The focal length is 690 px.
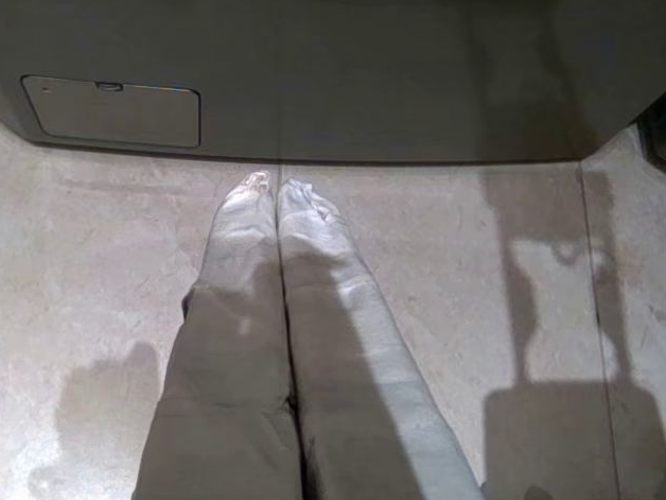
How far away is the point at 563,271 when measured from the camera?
769mm

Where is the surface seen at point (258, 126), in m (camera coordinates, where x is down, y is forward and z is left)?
(-0.119, 0.670, 0.072)

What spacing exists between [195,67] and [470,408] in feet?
1.34

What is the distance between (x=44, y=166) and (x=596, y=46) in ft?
1.73

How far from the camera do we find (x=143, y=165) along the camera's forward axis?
732 mm

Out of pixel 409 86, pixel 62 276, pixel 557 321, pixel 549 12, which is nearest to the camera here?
pixel 549 12

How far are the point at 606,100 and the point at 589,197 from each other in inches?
6.00

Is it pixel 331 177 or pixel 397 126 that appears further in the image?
pixel 331 177

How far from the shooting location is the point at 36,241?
68.4 centimetres

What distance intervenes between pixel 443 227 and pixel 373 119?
15.7 cm

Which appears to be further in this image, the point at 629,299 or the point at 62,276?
the point at 629,299

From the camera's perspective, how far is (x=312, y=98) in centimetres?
62.4

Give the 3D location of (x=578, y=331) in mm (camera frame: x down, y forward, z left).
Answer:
(80, 749, -239)

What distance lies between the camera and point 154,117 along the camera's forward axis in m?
0.65

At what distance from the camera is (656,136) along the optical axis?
80.4cm

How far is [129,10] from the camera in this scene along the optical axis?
0.50m

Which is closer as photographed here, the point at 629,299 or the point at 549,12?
the point at 549,12

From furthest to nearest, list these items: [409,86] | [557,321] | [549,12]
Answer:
[557,321] > [409,86] > [549,12]

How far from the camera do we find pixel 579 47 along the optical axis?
0.59 meters

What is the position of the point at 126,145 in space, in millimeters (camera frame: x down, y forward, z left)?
(-108, 698, 211)

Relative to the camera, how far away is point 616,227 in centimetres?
79.7

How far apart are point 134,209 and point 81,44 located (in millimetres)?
214

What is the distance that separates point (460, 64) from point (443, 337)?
0.884 feet
